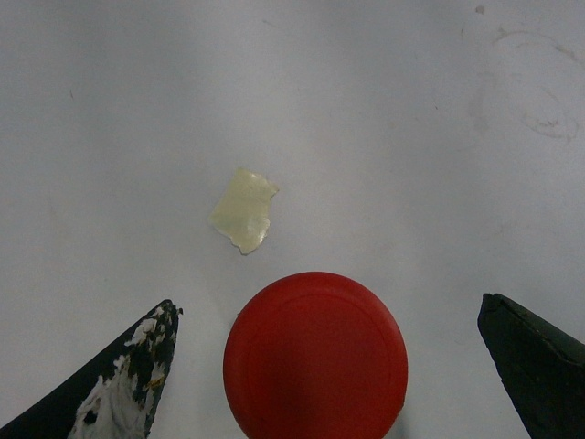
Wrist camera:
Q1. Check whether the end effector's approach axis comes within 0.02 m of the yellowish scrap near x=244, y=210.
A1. nope

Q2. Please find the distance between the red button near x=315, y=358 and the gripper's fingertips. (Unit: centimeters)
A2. The separation between the fingertips and the red button near x=315, y=358 measures 2.8 cm.

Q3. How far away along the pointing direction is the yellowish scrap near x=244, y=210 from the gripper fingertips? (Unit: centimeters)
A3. The yellowish scrap near x=244, y=210 lies ahead of the gripper tips, along the gripper axis, by 6.0 cm.

